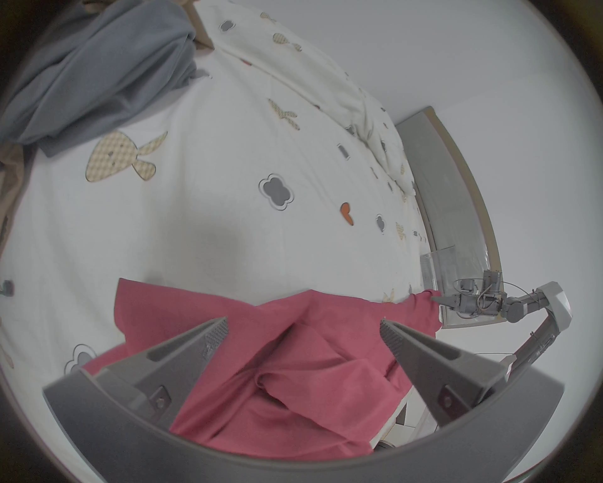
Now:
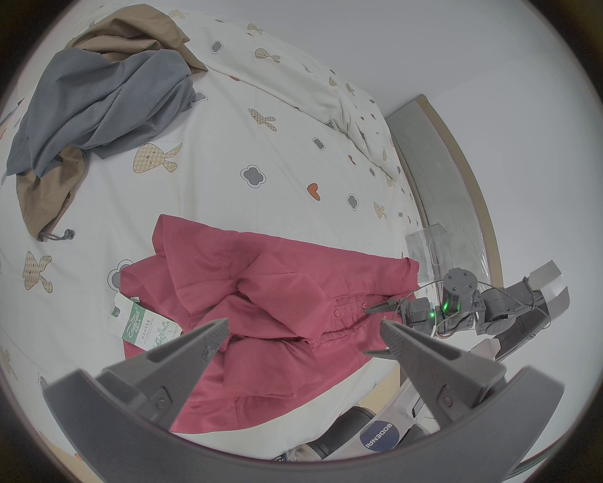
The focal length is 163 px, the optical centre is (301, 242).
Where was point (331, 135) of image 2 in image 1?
[353, 143]
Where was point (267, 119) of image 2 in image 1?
[288, 114]
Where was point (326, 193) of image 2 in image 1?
[358, 215]
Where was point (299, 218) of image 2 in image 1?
[335, 252]
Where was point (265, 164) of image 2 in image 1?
[291, 174]
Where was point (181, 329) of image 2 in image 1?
hidden
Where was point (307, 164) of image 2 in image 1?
[336, 176]
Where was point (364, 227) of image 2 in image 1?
[392, 253]
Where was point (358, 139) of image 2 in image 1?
[378, 149]
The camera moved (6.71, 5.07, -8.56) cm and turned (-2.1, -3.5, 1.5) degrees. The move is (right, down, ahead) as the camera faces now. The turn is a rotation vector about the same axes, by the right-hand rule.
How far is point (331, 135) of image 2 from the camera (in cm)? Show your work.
Same point in image 1: (353, 143)
Lens distortion: too large to triangulate
Estimated depth ~ 48.8 cm
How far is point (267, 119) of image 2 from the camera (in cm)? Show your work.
Same point in image 1: (288, 114)
Lens distortion: too large to triangulate
Estimated depth ~ 33.7 cm
